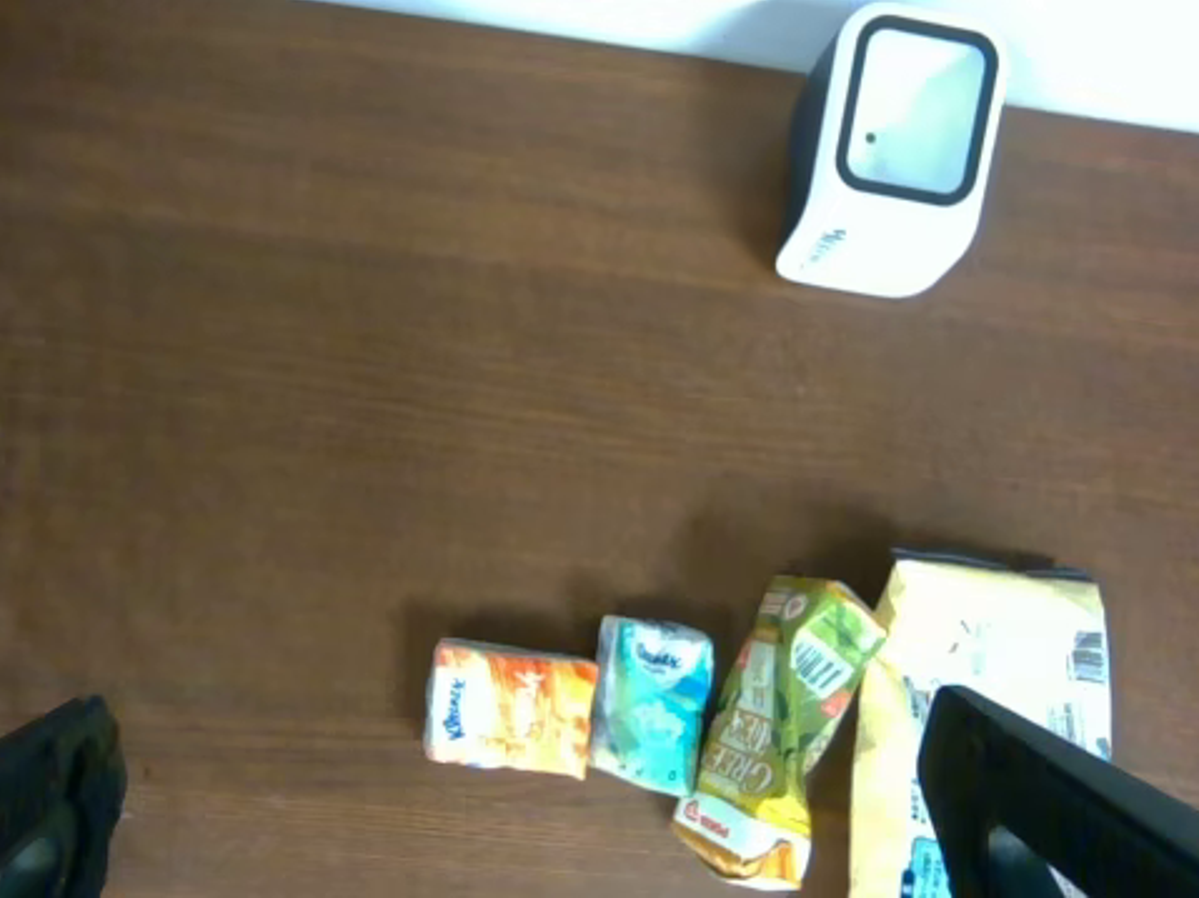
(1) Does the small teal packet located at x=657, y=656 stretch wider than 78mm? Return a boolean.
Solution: False
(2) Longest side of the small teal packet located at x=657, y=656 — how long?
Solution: 72mm.
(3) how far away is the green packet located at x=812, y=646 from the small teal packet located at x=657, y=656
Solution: 69mm.
